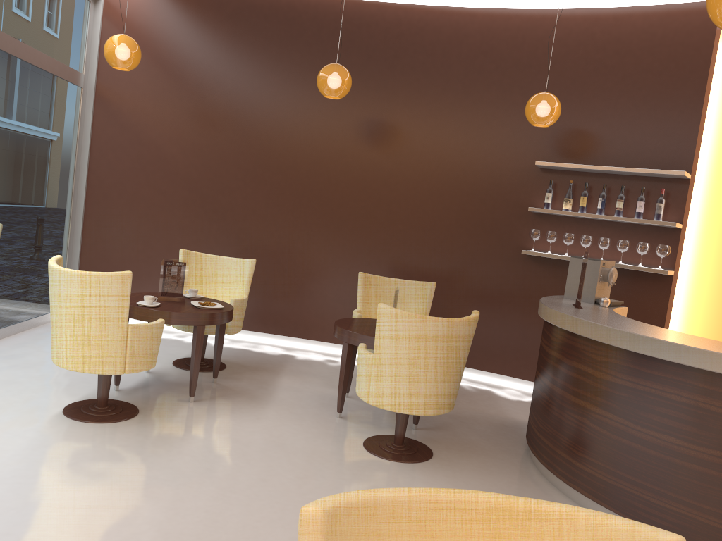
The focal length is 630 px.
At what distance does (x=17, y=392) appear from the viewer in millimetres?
4372

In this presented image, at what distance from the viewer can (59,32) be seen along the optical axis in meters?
6.04

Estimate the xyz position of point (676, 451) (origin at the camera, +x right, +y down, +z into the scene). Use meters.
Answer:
(1.63, 0.94, 3.23)

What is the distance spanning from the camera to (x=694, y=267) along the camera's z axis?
20.5 ft

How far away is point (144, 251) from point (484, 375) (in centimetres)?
396

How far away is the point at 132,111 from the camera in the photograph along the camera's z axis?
6817mm

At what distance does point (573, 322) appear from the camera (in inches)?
149

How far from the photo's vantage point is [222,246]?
22.8ft

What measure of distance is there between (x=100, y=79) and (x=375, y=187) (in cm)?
320

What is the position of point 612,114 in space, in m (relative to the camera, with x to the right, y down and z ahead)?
(2.39, -1.48, 5.93)

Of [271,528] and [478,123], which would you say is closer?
[271,528]

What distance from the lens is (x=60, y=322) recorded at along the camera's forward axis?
387cm

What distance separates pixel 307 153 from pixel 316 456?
3.78 metres

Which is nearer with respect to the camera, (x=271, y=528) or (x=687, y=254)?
(x=271, y=528)

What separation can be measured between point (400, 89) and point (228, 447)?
4263 millimetres

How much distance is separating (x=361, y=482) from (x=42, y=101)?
4708 mm

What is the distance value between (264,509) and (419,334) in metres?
1.34

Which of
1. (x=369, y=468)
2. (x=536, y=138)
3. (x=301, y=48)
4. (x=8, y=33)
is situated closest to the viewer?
(x=369, y=468)

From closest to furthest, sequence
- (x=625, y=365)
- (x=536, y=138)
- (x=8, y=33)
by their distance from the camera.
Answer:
(x=625, y=365)
(x=8, y=33)
(x=536, y=138)

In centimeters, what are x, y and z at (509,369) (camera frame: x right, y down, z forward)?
(153, 102, 643)

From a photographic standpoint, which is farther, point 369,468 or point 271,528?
point 369,468

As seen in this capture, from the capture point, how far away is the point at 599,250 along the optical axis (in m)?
6.00

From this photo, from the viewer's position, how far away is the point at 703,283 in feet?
20.3
